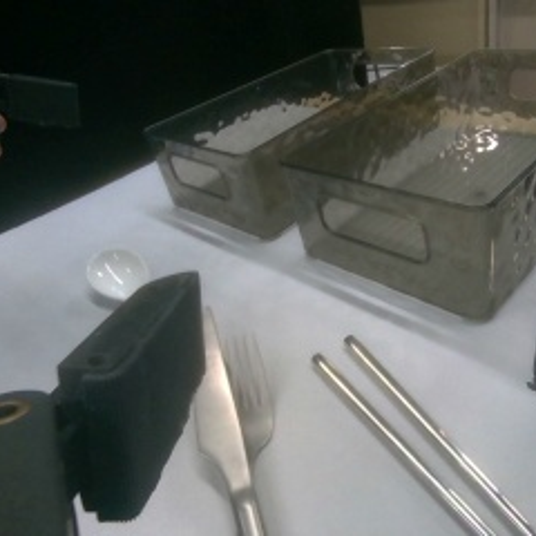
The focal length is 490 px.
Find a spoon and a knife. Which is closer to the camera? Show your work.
Spoon: pixel (117, 269), depth ≈ 37.4 cm
Knife: pixel (215, 409), depth ≈ 23.6 cm
Compare the depths: 23.6 < 37.4
Closer: knife
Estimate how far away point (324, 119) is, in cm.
39.3
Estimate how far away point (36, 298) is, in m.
0.385
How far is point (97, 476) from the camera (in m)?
0.064
